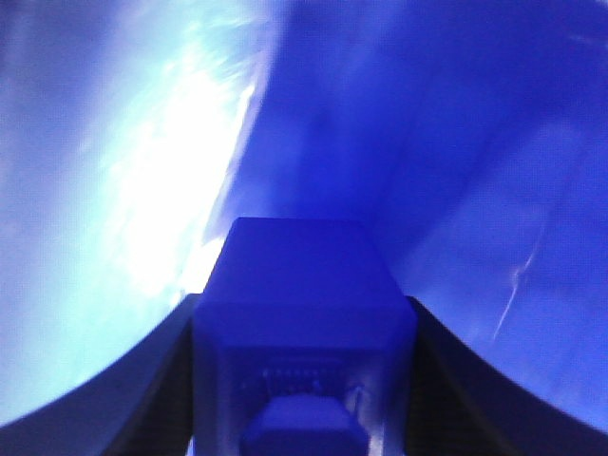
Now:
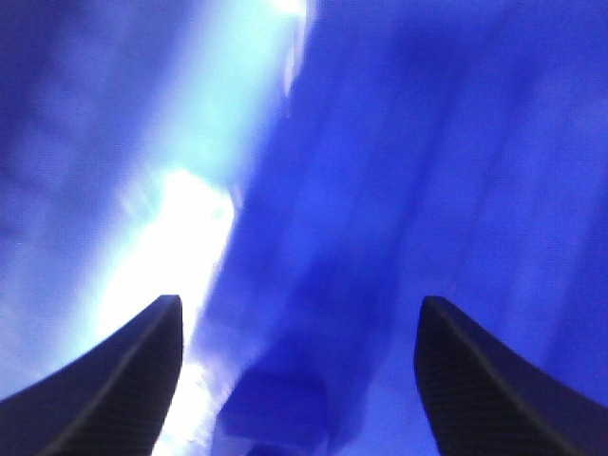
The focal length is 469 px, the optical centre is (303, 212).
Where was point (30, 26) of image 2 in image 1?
out of view
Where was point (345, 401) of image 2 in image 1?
[433, 281]
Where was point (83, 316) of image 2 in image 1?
[82, 164]
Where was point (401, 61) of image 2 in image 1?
out of view
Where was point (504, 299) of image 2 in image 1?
out of view
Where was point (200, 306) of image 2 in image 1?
[235, 152]
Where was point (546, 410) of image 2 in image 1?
on the gripper
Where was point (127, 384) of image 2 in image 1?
on the gripper
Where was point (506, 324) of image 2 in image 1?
out of view
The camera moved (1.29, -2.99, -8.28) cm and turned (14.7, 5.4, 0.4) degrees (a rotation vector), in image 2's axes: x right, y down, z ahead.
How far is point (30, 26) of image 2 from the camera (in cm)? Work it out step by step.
Match in image 1: out of view, so can't triangulate
Estimated depth ≈ 23.4 cm
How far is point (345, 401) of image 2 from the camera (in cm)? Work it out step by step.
Match in image 1: (433, 281)
Lens distortion: small
Corrected for the turn = (433, 281) rotated by (-14.7, -5.4, -0.4) degrees = (395, 408)
Shift in x = 395 - 345 = 50 px
Pixels from centre = 395 - 303 = 92 px
Depth = (focal length * move right - pixels from centre * move ahead) / shift = (469 * 1.29 - 92 * (-8.28)) / 50 = (605.01 - (-761.76)) / 50 = 1366.77 / 50 = 27.3 cm
